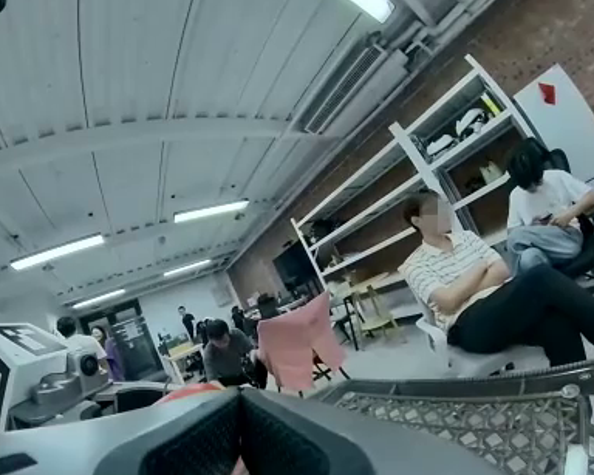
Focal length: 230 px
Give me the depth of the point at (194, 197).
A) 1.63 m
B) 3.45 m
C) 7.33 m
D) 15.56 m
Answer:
B)
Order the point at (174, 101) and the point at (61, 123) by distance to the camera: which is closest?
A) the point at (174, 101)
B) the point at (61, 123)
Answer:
B)
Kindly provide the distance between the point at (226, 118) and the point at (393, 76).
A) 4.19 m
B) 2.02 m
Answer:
B)
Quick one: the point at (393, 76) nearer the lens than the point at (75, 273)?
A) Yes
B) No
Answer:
A)
